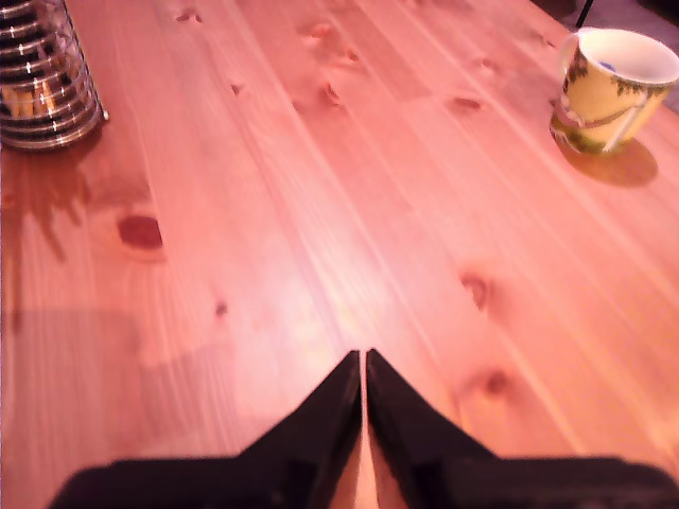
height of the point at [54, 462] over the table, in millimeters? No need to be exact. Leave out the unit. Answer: 0
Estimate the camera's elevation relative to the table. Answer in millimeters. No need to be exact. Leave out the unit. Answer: 270
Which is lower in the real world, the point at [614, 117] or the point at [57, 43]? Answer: point at [614, 117]
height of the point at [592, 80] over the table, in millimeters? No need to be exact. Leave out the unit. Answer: 66
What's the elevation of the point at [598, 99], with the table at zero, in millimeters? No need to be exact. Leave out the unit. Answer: 54
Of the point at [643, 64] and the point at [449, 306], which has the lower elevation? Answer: point at [449, 306]
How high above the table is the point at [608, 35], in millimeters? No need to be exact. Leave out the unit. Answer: 77
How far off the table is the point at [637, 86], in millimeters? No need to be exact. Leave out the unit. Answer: 75
